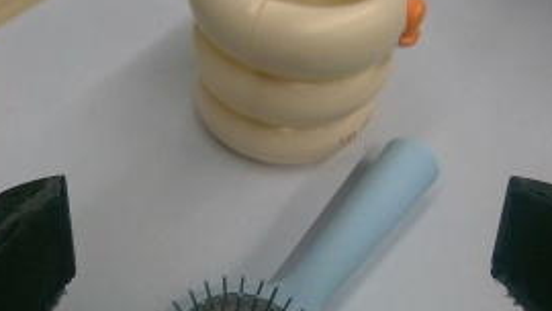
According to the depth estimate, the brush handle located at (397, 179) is 22 cm from the camera.
